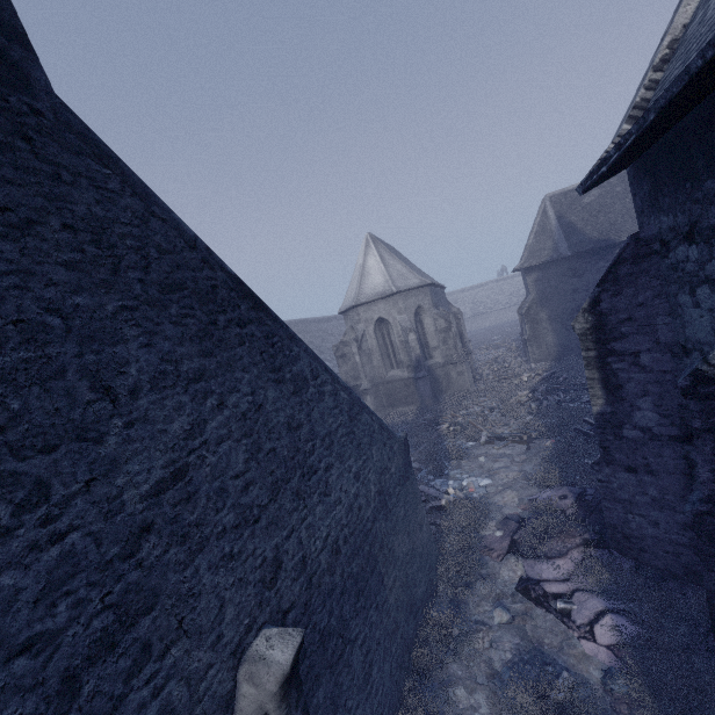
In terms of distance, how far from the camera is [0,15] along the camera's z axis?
9.15ft

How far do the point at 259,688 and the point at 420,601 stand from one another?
479 cm

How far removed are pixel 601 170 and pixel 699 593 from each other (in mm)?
6892

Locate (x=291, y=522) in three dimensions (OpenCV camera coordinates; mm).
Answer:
(-769, 1939, 4361)

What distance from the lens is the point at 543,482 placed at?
10.9 meters

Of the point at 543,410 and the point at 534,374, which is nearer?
the point at 543,410

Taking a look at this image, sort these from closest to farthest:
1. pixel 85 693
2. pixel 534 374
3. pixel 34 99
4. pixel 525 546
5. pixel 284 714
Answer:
pixel 85 693 < pixel 34 99 < pixel 284 714 < pixel 525 546 < pixel 534 374

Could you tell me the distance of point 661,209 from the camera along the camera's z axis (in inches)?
198

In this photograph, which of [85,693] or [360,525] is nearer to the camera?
[85,693]

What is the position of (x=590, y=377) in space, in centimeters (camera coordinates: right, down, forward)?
(423, 37, 673)

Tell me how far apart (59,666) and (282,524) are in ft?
7.23

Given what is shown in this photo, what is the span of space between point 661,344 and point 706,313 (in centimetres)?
122

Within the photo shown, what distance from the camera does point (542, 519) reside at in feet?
30.6

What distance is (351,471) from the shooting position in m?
5.90

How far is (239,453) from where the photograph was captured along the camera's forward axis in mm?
3875

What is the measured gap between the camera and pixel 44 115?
2861 mm

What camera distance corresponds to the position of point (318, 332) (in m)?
41.6

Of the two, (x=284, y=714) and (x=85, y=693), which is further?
(x=284, y=714)

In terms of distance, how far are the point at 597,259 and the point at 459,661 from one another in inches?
975

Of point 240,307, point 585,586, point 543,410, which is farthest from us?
point 543,410

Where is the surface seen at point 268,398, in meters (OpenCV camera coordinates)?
(-1.07, 0.50, 4.49)

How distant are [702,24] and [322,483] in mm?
7096

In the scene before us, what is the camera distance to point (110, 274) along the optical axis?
10.0 feet
